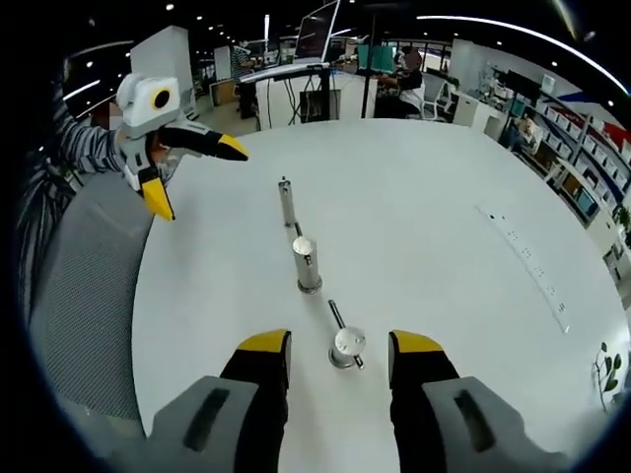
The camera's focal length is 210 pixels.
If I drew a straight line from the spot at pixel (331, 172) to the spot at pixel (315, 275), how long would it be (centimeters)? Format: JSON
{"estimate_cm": 22.4}
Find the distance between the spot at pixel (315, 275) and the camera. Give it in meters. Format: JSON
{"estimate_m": 0.192}
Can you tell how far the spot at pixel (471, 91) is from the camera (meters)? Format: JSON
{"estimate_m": 3.019}
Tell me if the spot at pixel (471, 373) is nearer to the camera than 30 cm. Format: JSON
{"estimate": true}
